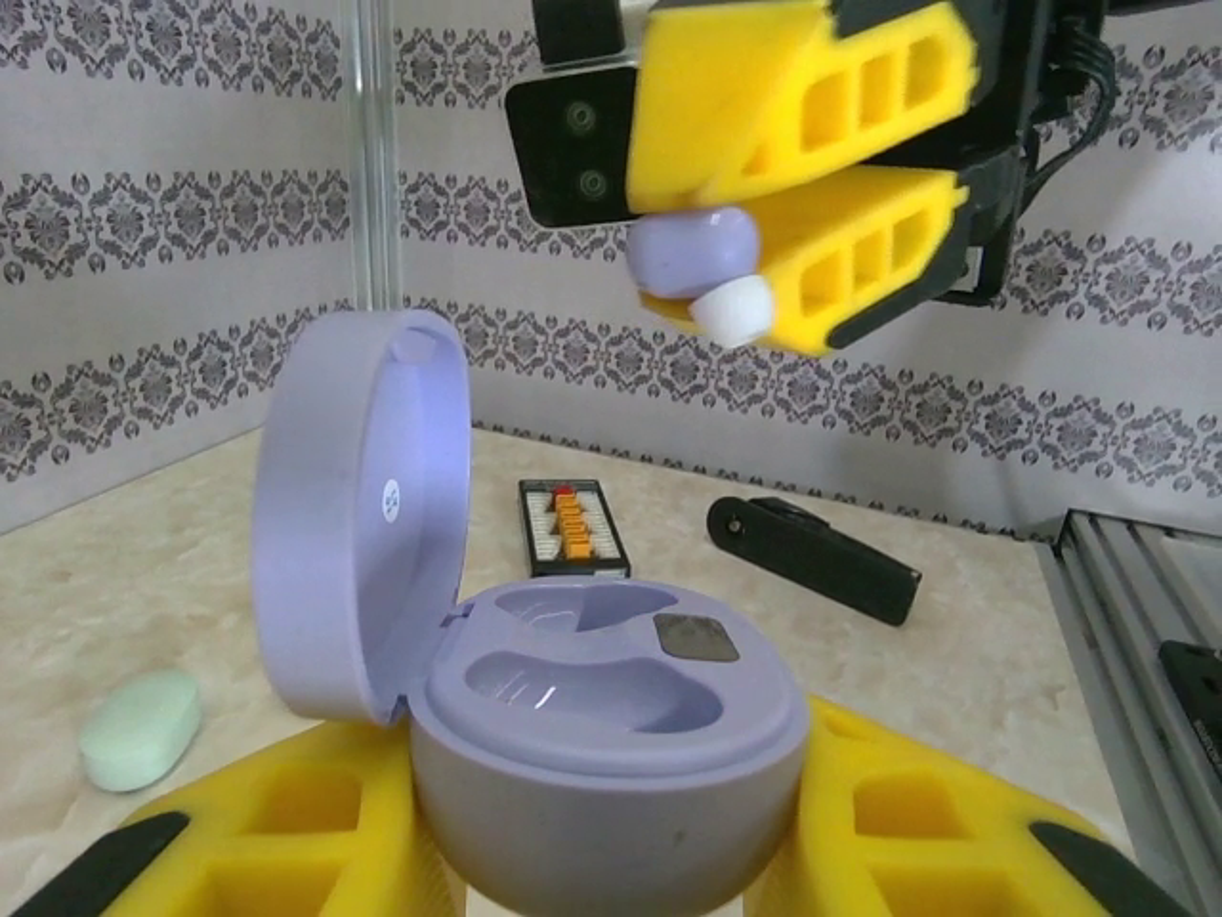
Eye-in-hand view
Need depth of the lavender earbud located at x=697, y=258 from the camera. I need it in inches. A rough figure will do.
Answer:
5 in
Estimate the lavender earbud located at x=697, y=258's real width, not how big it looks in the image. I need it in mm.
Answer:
13 mm
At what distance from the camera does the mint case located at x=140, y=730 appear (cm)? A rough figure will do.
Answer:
34 cm
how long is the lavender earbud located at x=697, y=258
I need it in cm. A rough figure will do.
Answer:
2 cm
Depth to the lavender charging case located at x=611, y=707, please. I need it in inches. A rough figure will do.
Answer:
3 in
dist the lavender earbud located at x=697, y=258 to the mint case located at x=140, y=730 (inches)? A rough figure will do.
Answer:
14 in
